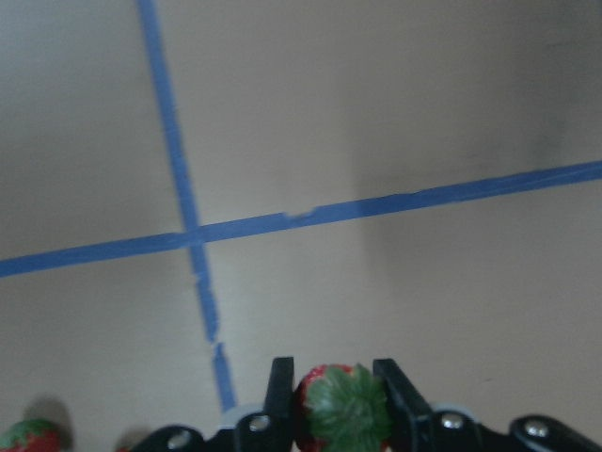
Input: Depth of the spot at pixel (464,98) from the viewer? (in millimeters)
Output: 235 mm.
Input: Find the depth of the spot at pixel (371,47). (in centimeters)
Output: 23.5 cm.
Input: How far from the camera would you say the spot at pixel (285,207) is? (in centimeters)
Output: 24.6 cm.
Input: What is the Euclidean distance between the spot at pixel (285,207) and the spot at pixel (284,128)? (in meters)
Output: 0.044 m.
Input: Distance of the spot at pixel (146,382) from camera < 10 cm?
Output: No.
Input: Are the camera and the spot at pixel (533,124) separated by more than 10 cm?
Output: Yes.
